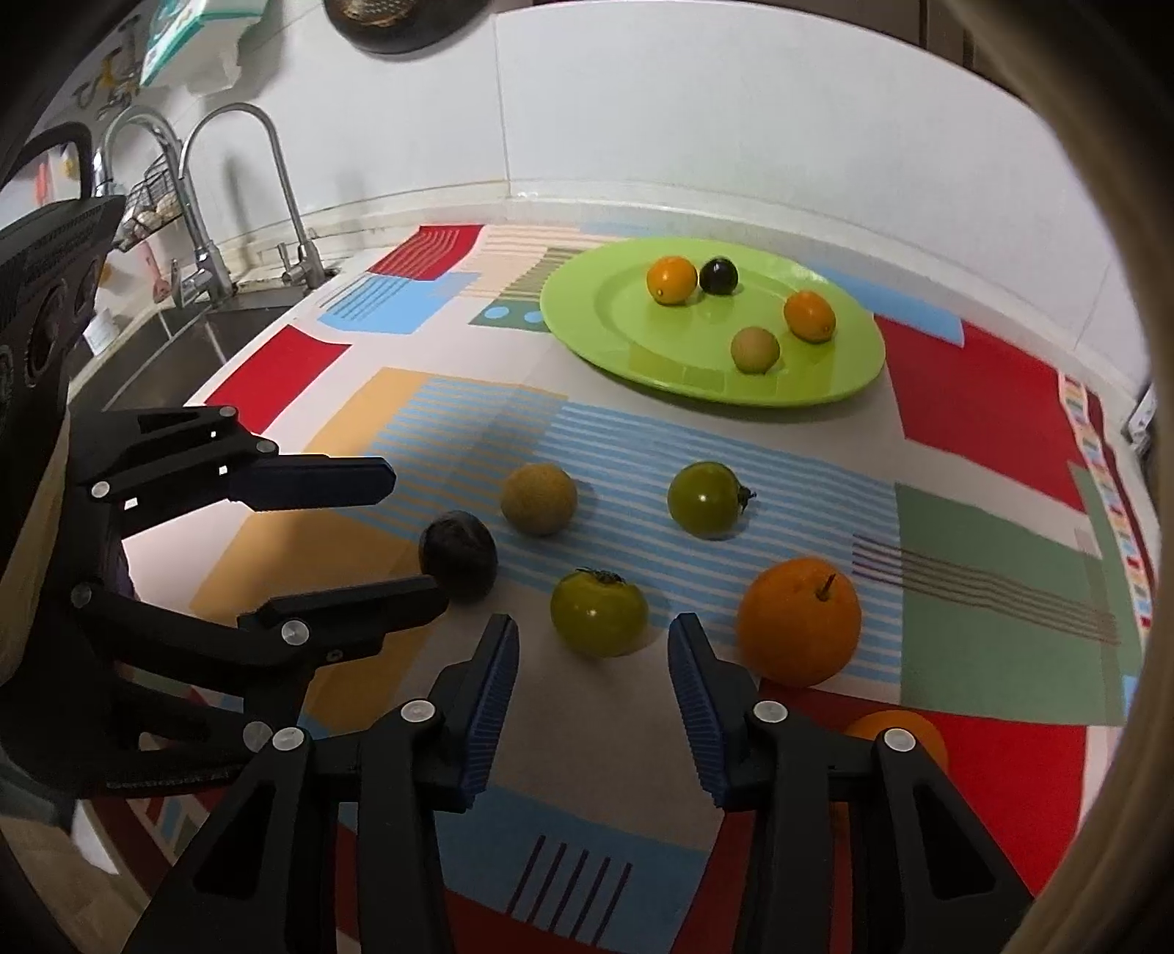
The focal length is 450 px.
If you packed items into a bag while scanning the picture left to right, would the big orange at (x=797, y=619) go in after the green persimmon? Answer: Yes.
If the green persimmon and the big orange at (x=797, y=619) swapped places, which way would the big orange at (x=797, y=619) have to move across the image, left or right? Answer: Left.
